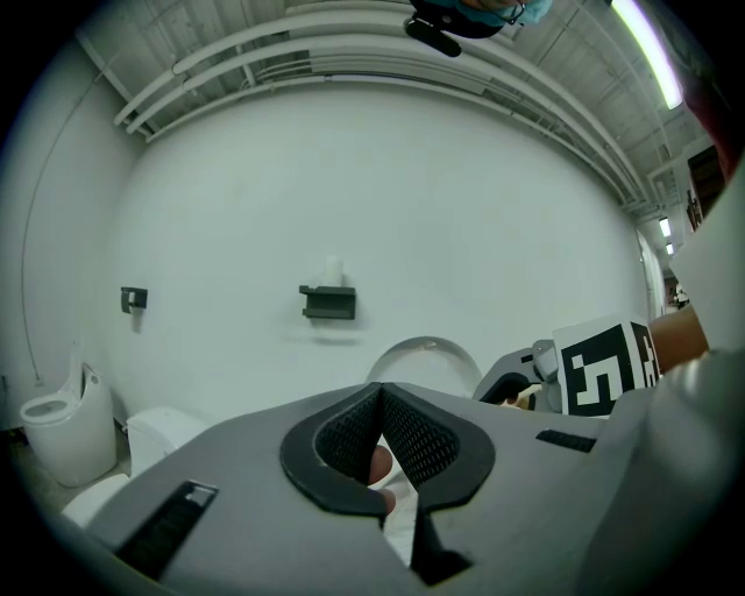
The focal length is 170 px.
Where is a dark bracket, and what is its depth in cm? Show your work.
Location: (327, 300)
Edges: (306, 301), (355, 303)
Span in pixels = √((355 − 306)² + (303 − 301)²) = 49 px
True span ≈ 16.7 cm
Depth = focal length × true span ÷ span in pixels = 170 × 16.7 ÷ 49 = 57.9 cm
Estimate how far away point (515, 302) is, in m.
0.640
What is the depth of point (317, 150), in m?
0.655
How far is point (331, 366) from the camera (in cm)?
55.7
